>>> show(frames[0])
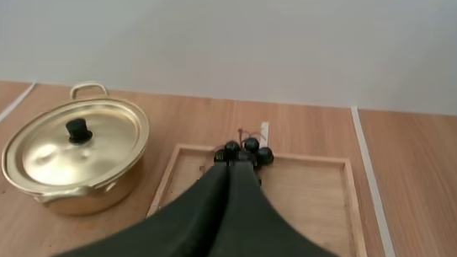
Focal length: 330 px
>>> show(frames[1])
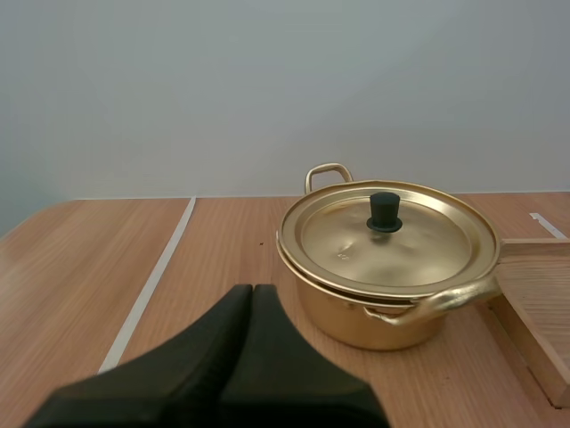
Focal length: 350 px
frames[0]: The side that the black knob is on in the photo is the left.
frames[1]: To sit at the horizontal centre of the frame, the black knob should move left.
